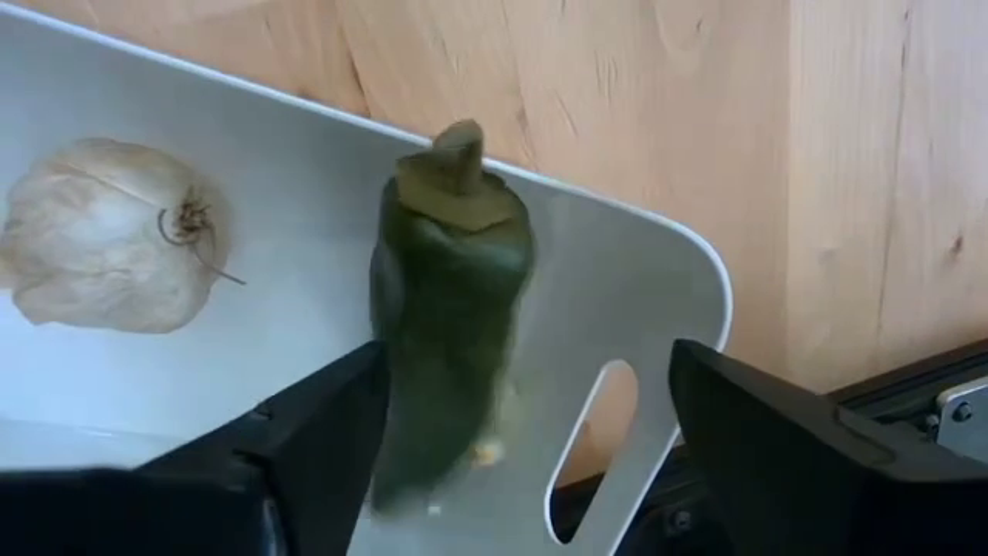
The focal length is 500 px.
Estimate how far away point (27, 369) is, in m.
0.160
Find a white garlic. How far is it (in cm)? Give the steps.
Location: (115, 244)
Edges: (106, 328), (122, 143)
Size in pixels = sqrt((122 - 106)**2 + (328 - 143)**2) = 186 px
Physical size ~ 4.2 cm
Distance = focal length * physical size / size in pixels = 500 * 4.2 / 186 = 11.3 cm
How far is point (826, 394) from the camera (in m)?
0.074
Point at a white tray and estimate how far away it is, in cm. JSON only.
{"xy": [111, 394], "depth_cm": 16.7}
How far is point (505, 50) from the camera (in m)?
0.152
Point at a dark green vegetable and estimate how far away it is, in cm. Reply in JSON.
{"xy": [454, 254], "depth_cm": 9.5}
